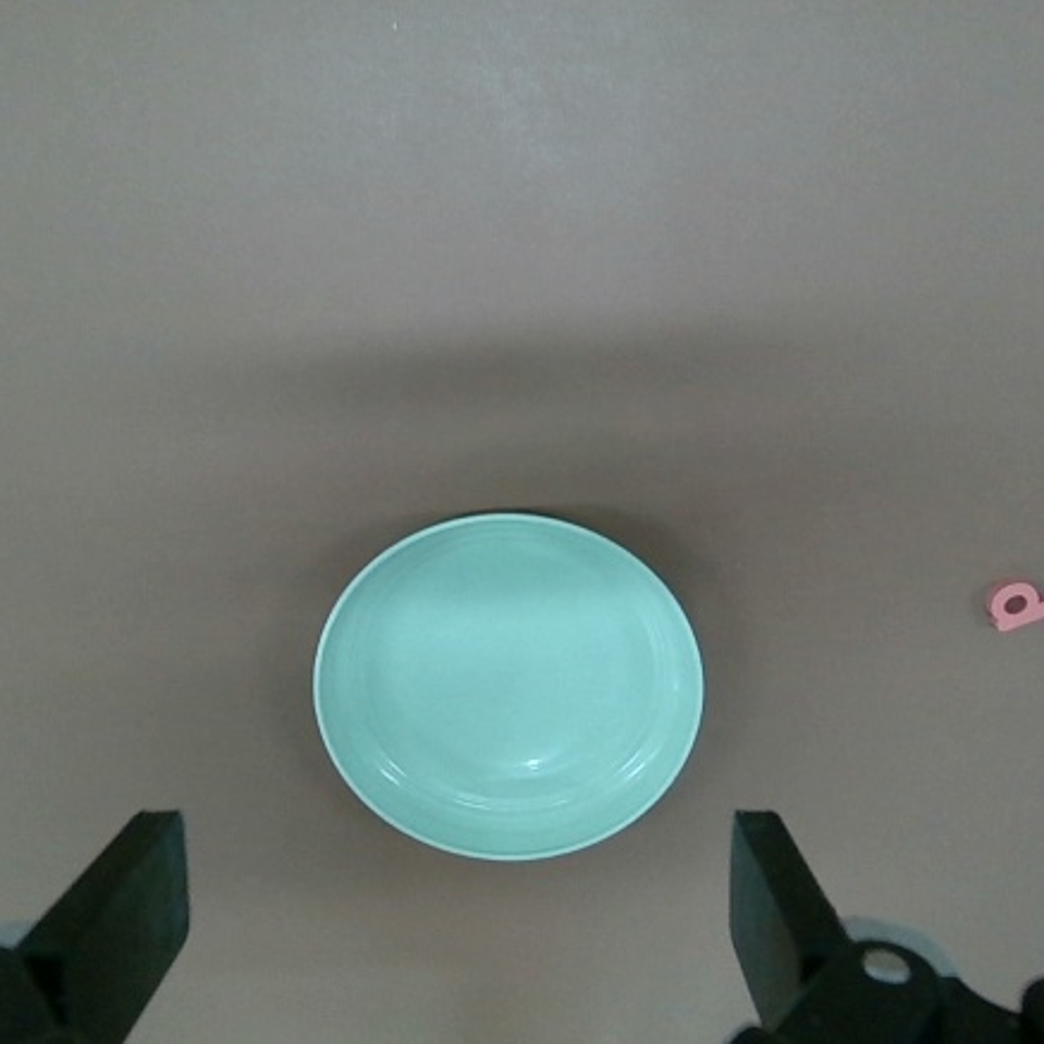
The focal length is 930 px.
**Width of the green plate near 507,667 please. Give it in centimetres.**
19.7 centimetres

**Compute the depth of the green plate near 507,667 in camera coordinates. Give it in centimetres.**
49.1 centimetres

